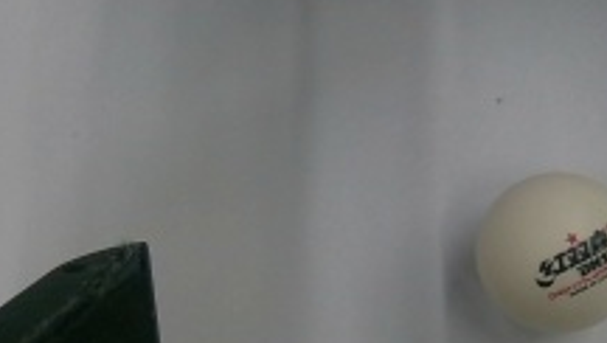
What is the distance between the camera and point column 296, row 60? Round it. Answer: About 0.20m.
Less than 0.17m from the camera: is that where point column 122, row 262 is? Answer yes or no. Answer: yes
